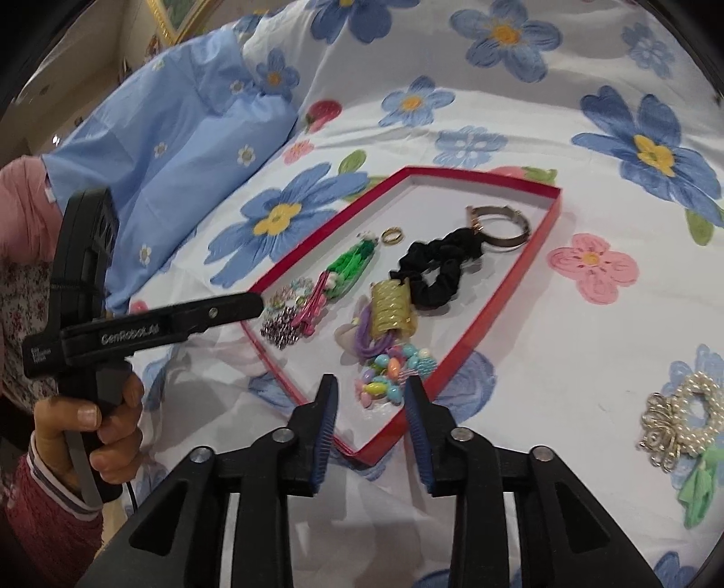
Operator: Give me the range from the camera to pixel x=383, y=192. Reply in plain English.
Robot: Pixel x=383, y=192 sits about 0.334 m away.
Operator: From pixel x=273, y=207, how far is pixel x=397, y=499? Reply in plain English.
Robot: Just about 0.446 m.
Operator: Tell me the distance between pixel x=211, y=431 and pixel x=380, y=433. Reply in plain English.
Robot: Best guess: 0.110 m.
Operator: Given pixel x=380, y=433 and pixel x=302, y=439, return the one farther from the camera. Reply in plain English.
Robot: Pixel x=380, y=433 is the farther one.
Operator: Estimate the camera's range to pixel x=276, y=368. Reply in plain English.
Robot: Roughly 0.186 m from the viewpoint.
